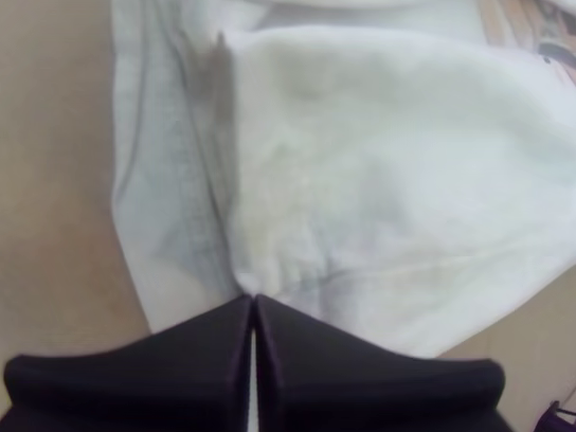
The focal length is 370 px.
Operator: closer to camera: the spot at column 22, row 127 or the cloth at column 405, row 161?
Robot: the spot at column 22, row 127
Operator: For this image, determine the depth of the spot at column 508, row 283.
Robot: about 17.2 centimetres
Operator: Q: distance between the spot at column 22, row 127 and the cloth at column 405, row 161?
Robot: about 13.2 centimetres
